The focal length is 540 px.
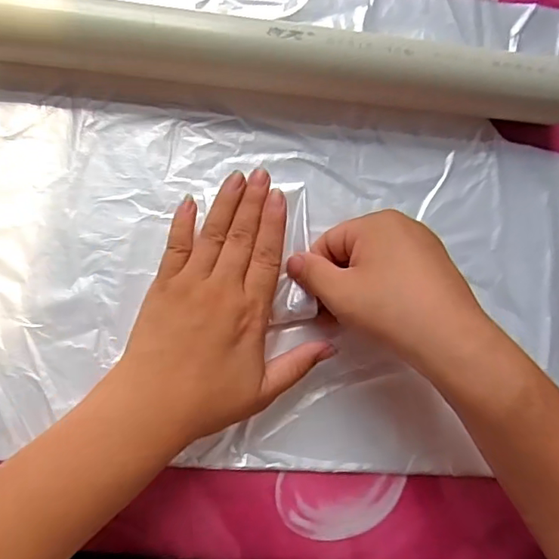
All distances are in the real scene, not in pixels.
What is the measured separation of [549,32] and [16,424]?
413 millimetres

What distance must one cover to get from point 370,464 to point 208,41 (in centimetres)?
26.5

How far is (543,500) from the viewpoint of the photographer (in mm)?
259

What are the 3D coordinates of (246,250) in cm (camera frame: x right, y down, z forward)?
(-1.9, -1.6, 30.2)

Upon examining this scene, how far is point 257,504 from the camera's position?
326 millimetres

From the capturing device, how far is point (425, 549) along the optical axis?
1.120 feet

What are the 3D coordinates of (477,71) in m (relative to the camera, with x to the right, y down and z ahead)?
(0.115, -0.121, 0.316)

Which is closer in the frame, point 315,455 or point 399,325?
point 399,325

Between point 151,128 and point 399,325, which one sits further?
point 151,128

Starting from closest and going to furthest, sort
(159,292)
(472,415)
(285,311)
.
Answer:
1. (472,415)
2. (159,292)
3. (285,311)

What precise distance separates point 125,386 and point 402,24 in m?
0.28

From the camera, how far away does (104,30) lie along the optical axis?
0.28 metres

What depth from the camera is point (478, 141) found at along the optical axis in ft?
1.15

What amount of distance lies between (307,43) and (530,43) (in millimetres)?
163

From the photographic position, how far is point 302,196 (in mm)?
327

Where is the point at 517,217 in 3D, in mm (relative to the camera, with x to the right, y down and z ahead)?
(152, -40, 350)

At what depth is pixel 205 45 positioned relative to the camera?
293 mm

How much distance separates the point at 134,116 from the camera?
31.6 cm

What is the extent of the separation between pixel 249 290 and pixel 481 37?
22.8cm

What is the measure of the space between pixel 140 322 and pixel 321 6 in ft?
0.74

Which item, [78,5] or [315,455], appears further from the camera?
[315,455]

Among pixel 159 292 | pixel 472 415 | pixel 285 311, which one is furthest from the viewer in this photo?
pixel 285 311

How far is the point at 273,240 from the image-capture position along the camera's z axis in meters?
0.30
